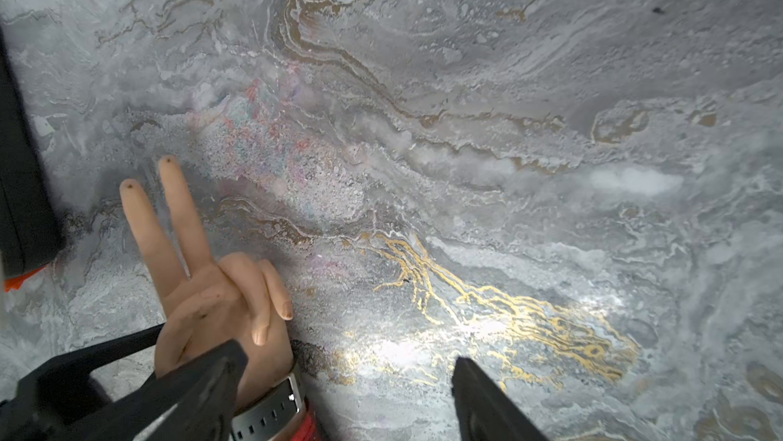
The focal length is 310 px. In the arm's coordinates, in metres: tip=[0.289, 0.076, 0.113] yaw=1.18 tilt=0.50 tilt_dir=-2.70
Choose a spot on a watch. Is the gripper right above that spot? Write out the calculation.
Watch: pixel (264, 419)
Where the gripper would land: (413, 266)
Offset right in the image ≈ -0.082 m
Offset up in the image ≈ -0.091 m
Image right, in the arm's axes = (cos(yaw), sin(yaw)) = (cos(1.18), sin(1.18)) = (0.381, 0.925)
Image up, in the arm's axes = (-sin(yaw), cos(yaw)) = (-0.925, 0.381)
Move = offset right · image right + offset up · image up = -0.082 · (0.381, 0.925) + (-0.091) · (-0.925, 0.381) = (0.053, -0.111) m
New position = tip + move = (0.289, 0.076) + (0.053, -0.111) = (0.342, -0.035) m
Distance to move = √(0.053² + (-0.111)²) = 0.123 m
Lined up (within 0.02 m)? 0.123 ≥ 0.02, so no
